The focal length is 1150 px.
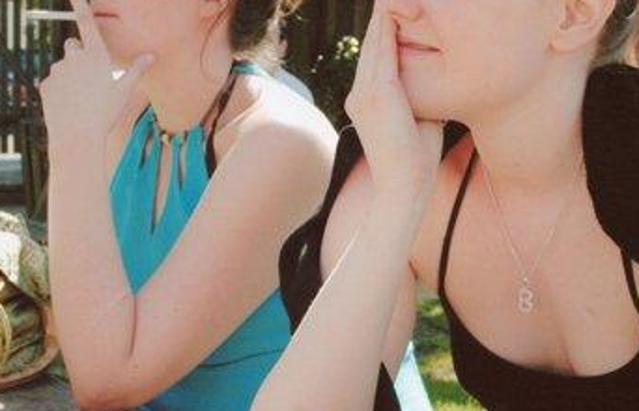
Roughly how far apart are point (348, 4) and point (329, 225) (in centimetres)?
1120

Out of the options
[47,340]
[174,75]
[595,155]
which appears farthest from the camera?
[174,75]

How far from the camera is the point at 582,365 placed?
1.70 m

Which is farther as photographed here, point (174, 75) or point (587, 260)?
point (174, 75)

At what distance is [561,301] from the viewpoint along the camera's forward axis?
172 cm

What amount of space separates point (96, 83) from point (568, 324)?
1004 millimetres

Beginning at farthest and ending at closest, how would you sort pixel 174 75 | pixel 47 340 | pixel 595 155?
pixel 174 75, pixel 47 340, pixel 595 155

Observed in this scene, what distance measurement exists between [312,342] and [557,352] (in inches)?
15.3

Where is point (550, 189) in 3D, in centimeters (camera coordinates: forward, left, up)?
(178, -35, 2)

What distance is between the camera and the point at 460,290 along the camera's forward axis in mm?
1838

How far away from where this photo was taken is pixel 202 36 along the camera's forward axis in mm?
2483

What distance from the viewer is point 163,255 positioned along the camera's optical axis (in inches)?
91.3

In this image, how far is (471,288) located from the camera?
5.99 feet

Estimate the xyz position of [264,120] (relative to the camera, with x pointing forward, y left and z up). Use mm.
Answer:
(2206, 106, 163)

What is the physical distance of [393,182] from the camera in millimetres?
1669

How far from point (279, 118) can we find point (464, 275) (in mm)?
561

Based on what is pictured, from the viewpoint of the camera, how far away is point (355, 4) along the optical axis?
12805 millimetres

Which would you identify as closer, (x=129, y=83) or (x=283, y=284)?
(x=283, y=284)

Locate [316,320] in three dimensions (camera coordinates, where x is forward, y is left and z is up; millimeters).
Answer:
(1628, 4, -162)

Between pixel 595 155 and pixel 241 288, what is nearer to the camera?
pixel 595 155

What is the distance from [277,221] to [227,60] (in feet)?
1.77

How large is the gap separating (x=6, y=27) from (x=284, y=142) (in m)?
9.99

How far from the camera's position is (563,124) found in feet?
5.69
